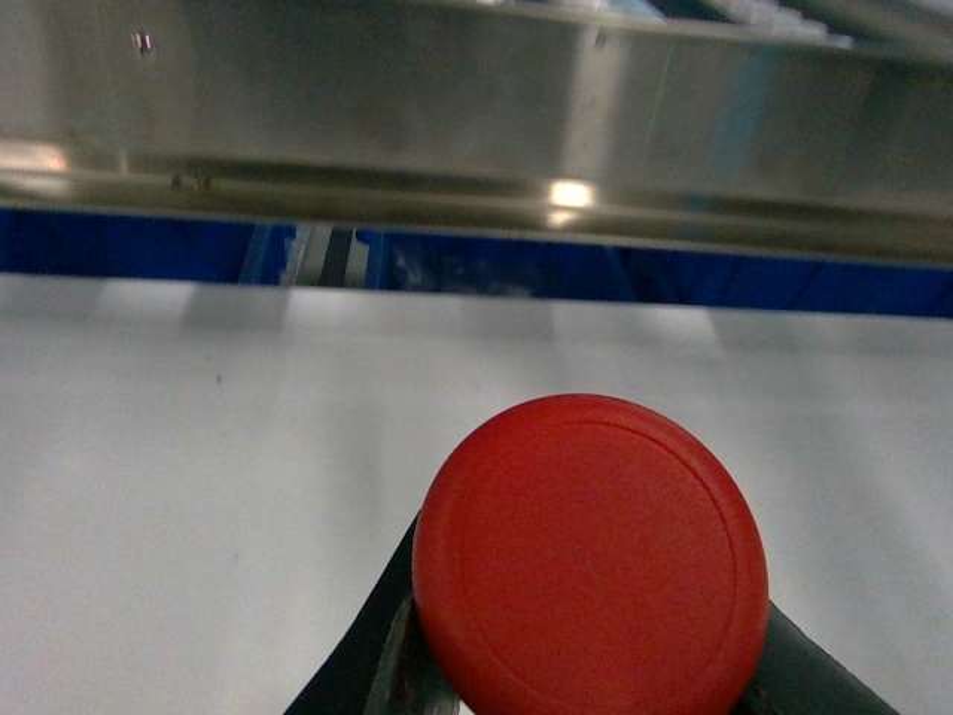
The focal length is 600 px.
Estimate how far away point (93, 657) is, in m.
0.23
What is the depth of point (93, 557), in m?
0.26
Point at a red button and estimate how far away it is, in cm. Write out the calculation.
Position in the image: (591, 559)
Opposite edges: (413, 554), (764, 554)
Apparent size = 764 - 413 = 351 px
True size ~ 3.8 cm
Distance from the camera = focal length * true size / apparent size = 600 * 3.8 / 351 = 6.5 cm
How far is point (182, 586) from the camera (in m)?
0.25
